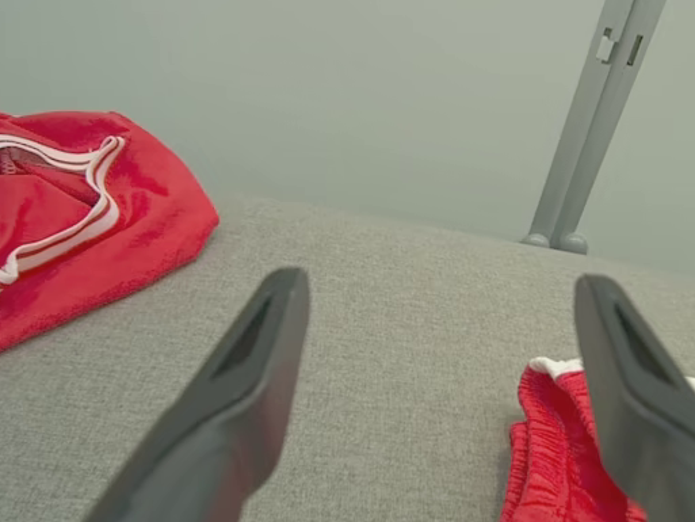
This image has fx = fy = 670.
Let me know the depth of pixel <519, 487>. Round it. 24 centimeters
What's the camera depth reading for pixel <617, 365>? Round it. 8 centimeters
Quick one: depth of pixel <602, 346>? Round it. 9 centimeters
What is the direct line distance between pixel <26, 288> and pixel <519, 487>? Round it. 23 centimeters
Roughly how far is pixel <617, 365> from pixel <263, 58> in the actual scene? Round it. 68 centimeters
State how much farther from the camera pixel <390, 75> is than pixel <182, 364>. Round it. 41 centimeters
